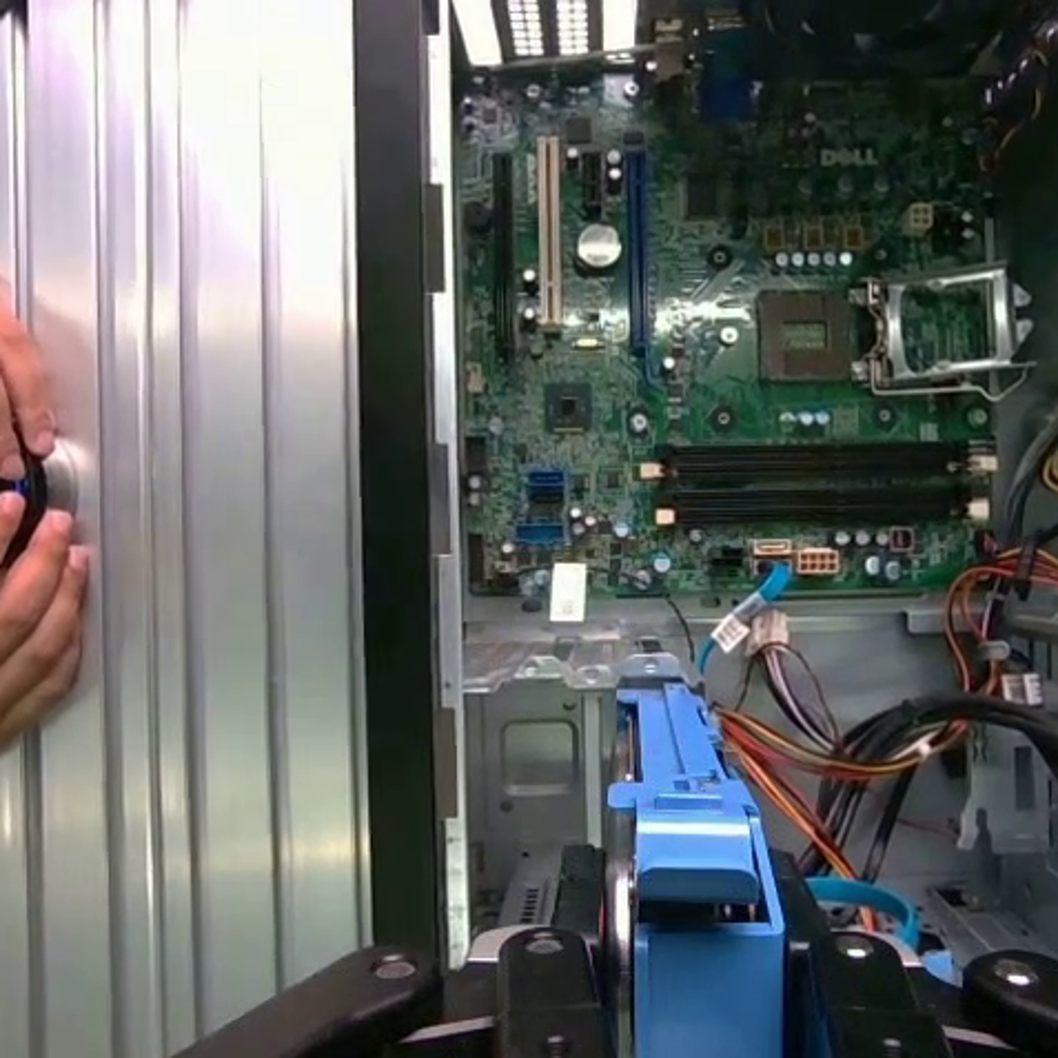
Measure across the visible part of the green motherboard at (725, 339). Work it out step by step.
Actual span ≈ 21.9 cm
Opposite edges: (722, 116), (729, 588)
Apparent span = sqrt((729 - 722)^2 + (588 - 116)^2) = 472 px
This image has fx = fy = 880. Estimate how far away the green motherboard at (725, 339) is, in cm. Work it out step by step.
Distance = focal length * actual span / apparent span = 880 * 21.9 / 472 = 40.8 cm
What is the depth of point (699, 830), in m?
0.130
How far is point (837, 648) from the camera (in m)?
0.416
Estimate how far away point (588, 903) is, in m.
0.129
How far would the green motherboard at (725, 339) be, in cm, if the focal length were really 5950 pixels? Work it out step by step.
Distance = focal length * actual span / apparent span = 5950 * 21.9 / 472 = 276.1 cm
